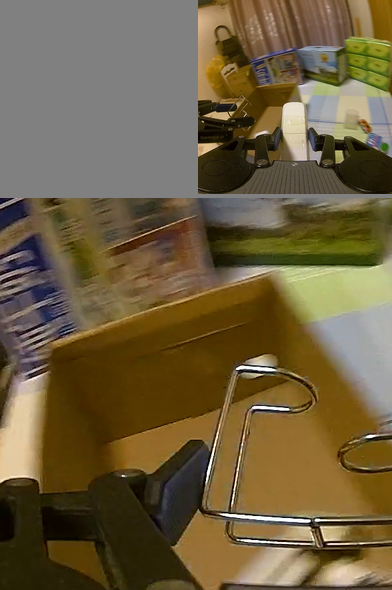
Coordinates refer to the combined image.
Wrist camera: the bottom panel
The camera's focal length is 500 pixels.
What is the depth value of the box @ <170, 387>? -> 47.2cm.
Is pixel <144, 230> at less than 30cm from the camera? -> No.
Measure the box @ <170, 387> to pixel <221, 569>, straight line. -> 17.8cm.
